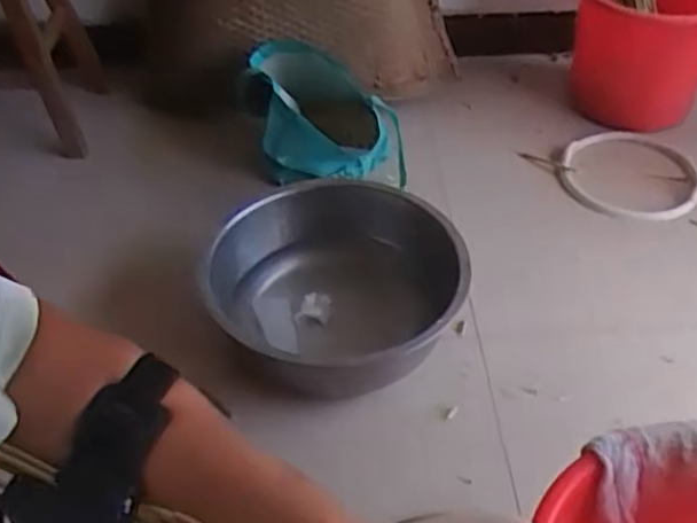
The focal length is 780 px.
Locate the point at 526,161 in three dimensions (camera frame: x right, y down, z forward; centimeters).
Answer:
(36.1, -20.3, 157.4)

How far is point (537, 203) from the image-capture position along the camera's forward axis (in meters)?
1.484

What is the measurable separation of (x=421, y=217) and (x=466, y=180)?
29.3cm

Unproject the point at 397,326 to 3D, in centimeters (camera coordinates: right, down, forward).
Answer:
(7.8, 10.3, 124.6)

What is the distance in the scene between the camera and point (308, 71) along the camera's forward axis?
1580 millimetres

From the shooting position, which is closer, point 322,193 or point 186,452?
point 186,452

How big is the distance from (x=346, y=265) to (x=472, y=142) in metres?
0.438

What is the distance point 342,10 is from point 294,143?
35.8 centimetres

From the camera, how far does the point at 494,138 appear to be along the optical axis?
1.632m

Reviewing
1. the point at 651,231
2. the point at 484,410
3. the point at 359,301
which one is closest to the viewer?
the point at 484,410

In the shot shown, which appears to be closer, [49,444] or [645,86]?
[49,444]

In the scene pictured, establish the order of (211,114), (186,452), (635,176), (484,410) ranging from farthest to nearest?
(211,114), (635,176), (484,410), (186,452)

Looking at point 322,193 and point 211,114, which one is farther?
point 211,114

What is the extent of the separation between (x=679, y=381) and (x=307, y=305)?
57.9 centimetres

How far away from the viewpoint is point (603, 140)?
1600 mm

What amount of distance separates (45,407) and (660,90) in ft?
5.109

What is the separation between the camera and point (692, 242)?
1.354 meters

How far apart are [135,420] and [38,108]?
60.28 inches

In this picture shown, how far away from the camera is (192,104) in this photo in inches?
73.40

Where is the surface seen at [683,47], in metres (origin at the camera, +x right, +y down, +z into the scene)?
(0.654, -0.417, 1.513)

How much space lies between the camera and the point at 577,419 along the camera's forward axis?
3.767 feet

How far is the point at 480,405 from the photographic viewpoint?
1.137 metres

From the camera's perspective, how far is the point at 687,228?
1.401 m
